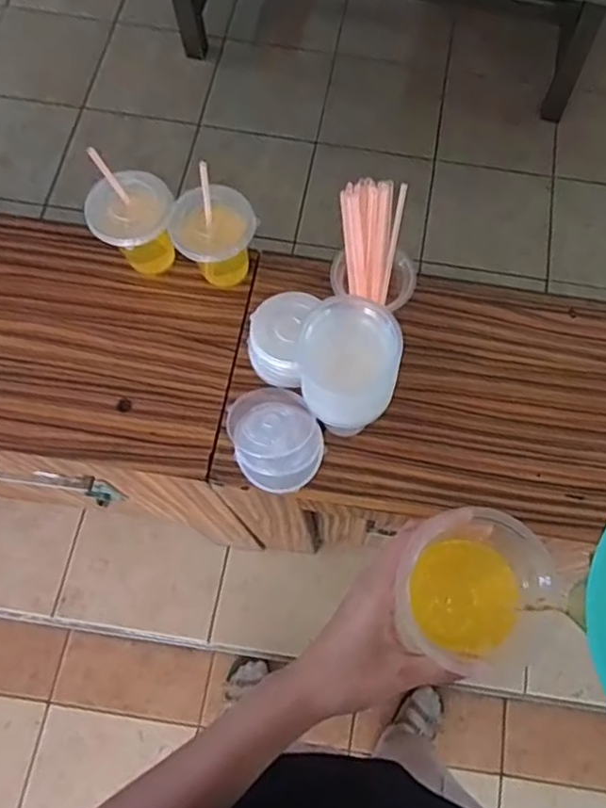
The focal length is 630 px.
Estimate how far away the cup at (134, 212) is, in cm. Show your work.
Edges: (89, 147), (166, 272)
Actual span: about 16.1 cm
Apparent span = sqrt((166 - 89)^2 + (272 - 147)^2) = 147 px
Distance = focal length * actual span / apparent span = 630 * 16.1 / 147 = 69.0 cm
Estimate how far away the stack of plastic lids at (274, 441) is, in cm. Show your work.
Edges: (274, 388), (274, 494)
Actual span: about 11.7 cm
Apparent span = 494 - 388 = 106 px
Distance = focal length * actual span / apparent span = 630 * 11.7 / 106 = 69.5 cm
